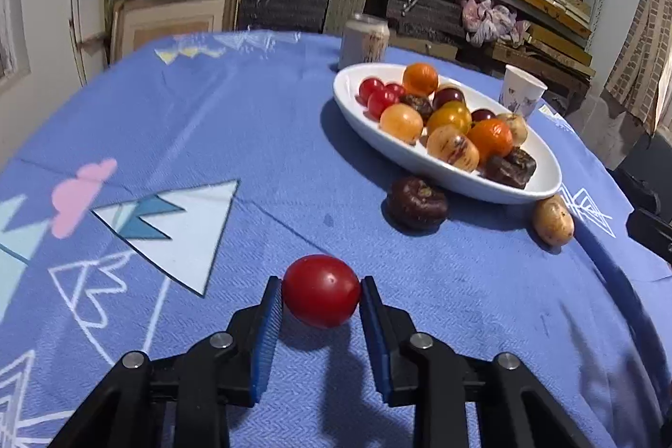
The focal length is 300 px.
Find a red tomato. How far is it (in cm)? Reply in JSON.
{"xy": [320, 287], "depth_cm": 11.0}
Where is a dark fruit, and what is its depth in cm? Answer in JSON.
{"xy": [415, 205], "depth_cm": 17.9}
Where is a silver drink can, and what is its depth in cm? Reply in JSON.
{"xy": [365, 33], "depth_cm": 32.9}
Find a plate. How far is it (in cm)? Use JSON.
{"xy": [434, 171], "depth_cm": 18.9}
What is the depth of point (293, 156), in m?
0.230
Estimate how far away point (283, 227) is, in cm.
17.9
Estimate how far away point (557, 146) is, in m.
0.357
